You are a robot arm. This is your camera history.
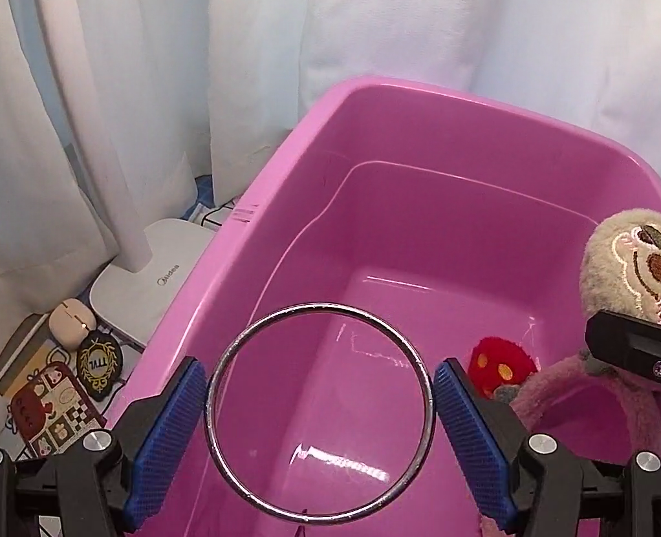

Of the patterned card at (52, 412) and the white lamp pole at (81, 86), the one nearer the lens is the white lamp pole.
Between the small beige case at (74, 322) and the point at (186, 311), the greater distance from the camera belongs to the small beige case at (74, 322).
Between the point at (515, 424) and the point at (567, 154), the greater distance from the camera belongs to the point at (567, 154).
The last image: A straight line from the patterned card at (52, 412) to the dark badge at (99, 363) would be 67 millimeters long.
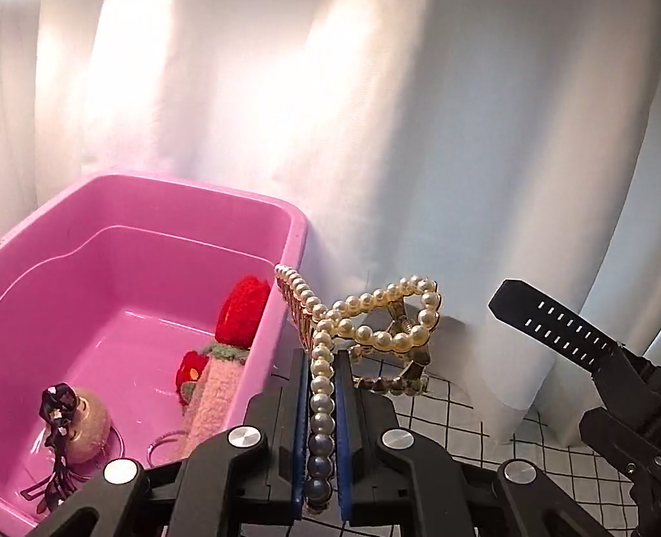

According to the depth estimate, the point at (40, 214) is 294 millimeters from the camera.
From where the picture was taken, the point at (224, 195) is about 392 millimeters away.
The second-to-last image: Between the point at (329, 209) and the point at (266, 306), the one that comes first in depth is the point at (266, 306).
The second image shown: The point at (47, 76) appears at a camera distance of 337 millimeters.
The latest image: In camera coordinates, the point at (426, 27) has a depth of 240 millimeters.
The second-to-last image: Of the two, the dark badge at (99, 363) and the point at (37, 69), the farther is the dark badge at (99, 363).
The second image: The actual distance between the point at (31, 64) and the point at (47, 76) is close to 69 millimeters.
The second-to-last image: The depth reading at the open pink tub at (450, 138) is 272 millimeters.
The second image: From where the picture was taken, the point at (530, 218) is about 338 millimeters away.
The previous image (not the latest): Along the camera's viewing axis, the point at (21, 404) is 265 millimeters out.
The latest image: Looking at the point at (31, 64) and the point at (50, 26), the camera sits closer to the point at (50, 26).
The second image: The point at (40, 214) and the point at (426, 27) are 364 millimeters apart.
